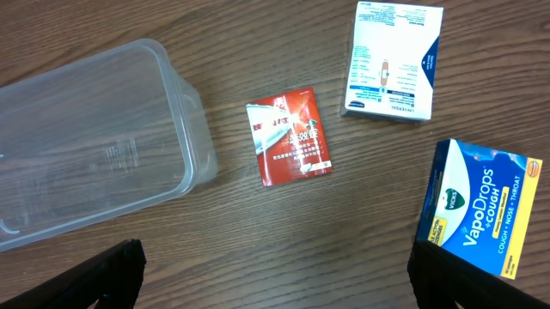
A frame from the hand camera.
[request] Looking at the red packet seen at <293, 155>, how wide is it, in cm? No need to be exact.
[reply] I'd estimate 7 cm.
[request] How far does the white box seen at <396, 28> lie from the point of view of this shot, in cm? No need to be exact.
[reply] About 26 cm.
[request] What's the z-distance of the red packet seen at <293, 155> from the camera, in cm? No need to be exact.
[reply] 27 cm.
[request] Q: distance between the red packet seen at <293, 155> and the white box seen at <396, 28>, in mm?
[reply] I get 156 mm.
